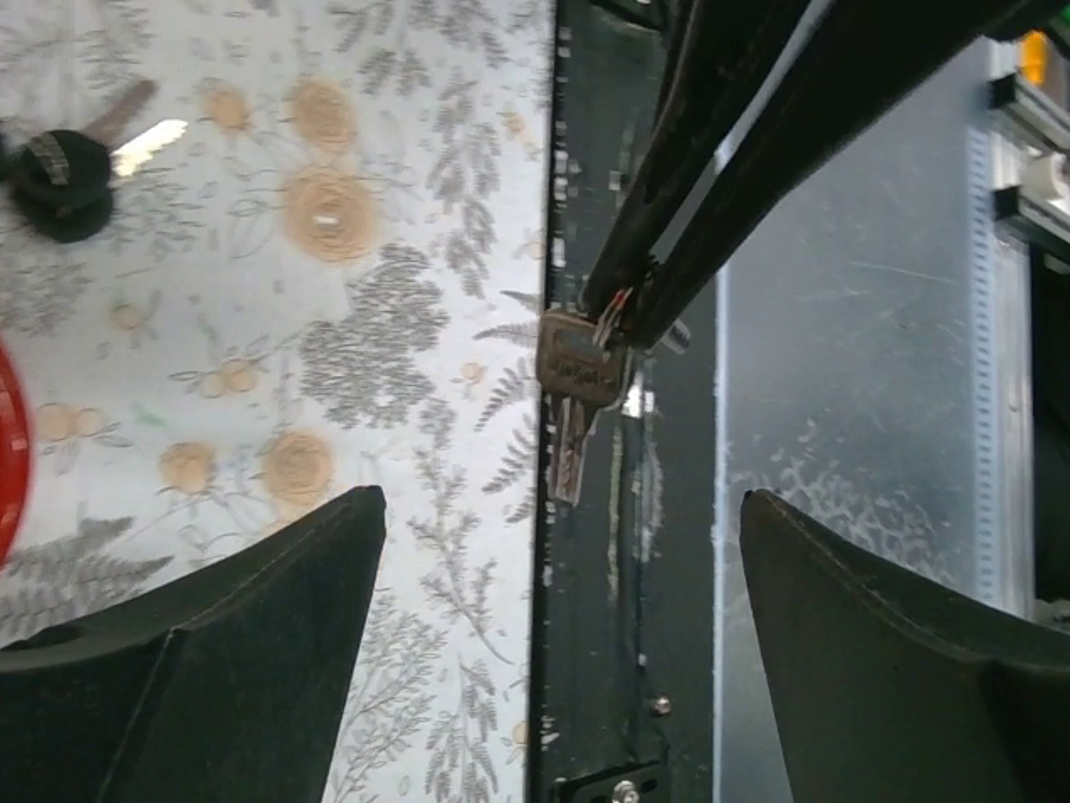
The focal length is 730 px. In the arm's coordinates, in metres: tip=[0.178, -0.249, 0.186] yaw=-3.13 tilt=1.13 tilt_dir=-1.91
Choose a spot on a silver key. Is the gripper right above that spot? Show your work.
Silver key: at (582, 370)
Spot straight below the gripper: (311, 509)
Gap right in the image ≈ -0.011 m (as if seen from straight overhead; perspective puts the point's pixel right of the landing spot)
Gap up in the image ≈ 0.023 m
Image right, in the arm's axes = (cos(yaw), sin(yaw)) = (cos(-3.13), sin(-3.13)) = (-1.000, -0.012)
Image up, in the arm's axes = (-sin(yaw), cos(yaw)) = (0.012, -1.000)
Move = gap right × image right + gap up × image up = -0.011 × (-1.000, -0.012) + 0.023 × (0.012, -1.000) = (0.011, -0.023) m
Target = tip + move = (0.178, -0.249) + (0.011, -0.023) = (0.189, -0.272) m
Length of the move = √(0.011² + (-0.023)²) = 0.025 m
Lined up (within 0.02 m)? 0.025 ≥ 0.02, so no
